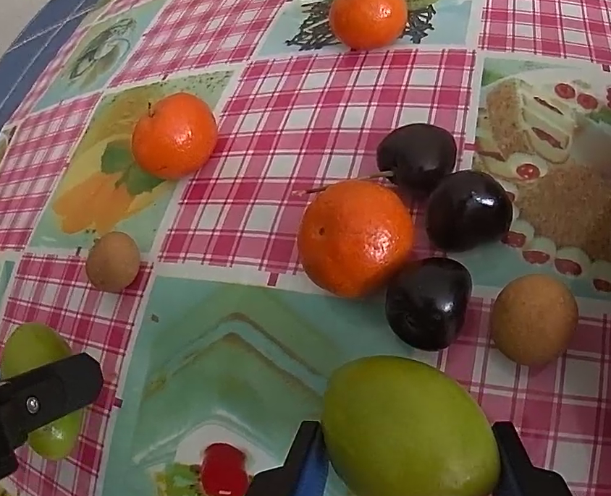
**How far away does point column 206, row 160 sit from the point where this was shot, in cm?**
20 centimetres

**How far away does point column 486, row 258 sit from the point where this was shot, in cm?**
14 centimetres

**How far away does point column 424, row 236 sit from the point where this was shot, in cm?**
15 centimetres

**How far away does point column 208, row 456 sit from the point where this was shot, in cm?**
14 centimetres

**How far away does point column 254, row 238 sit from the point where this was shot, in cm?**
17 centimetres

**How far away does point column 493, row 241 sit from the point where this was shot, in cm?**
13 centimetres

